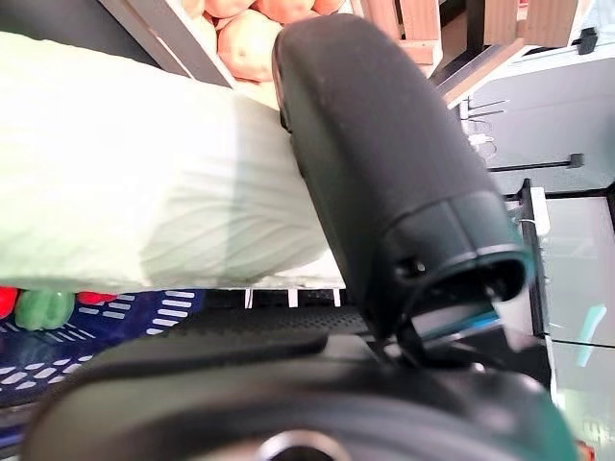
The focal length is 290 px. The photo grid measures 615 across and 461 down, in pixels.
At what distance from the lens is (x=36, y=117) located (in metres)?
0.088

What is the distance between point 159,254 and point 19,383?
0.314 meters

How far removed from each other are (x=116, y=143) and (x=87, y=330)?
46.9 centimetres

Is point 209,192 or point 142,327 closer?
point 209,192

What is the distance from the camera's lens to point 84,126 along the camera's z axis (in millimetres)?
94

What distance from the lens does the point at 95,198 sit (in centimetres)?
9.5

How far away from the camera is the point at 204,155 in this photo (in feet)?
0.329

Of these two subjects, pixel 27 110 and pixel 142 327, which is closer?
pixel 27 110

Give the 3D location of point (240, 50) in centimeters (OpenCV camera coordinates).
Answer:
(-6.6, -18.5, 31.0)

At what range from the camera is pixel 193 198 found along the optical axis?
0.100 m

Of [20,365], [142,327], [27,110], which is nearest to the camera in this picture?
[27,110]

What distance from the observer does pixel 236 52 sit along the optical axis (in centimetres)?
31.0

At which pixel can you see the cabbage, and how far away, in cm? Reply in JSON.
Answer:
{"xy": [124, 182], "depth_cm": 9.7}

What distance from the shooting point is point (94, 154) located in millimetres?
94

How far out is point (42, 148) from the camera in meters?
0.088

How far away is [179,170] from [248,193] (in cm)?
2.4

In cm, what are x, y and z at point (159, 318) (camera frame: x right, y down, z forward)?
(-21.7, 14.1, 44.4)
